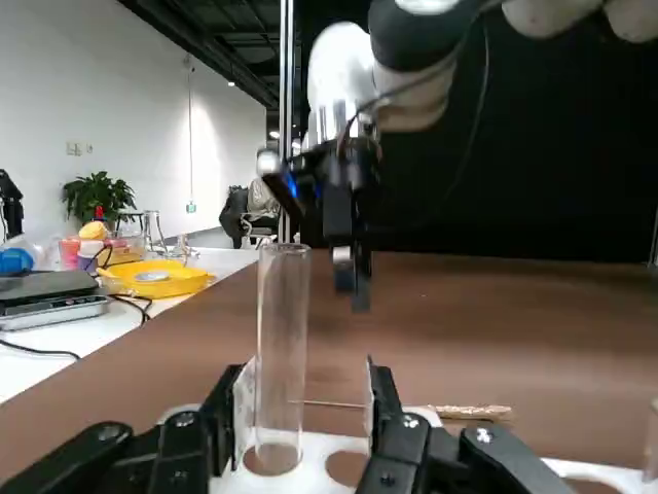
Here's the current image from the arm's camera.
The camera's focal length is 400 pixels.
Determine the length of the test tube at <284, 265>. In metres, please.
Around 0.09 m, longest side.

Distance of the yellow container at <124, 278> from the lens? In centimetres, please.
The depth is 74 cm.

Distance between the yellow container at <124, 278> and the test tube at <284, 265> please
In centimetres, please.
66 cm

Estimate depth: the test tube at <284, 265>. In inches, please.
Its depth is about 7 in.

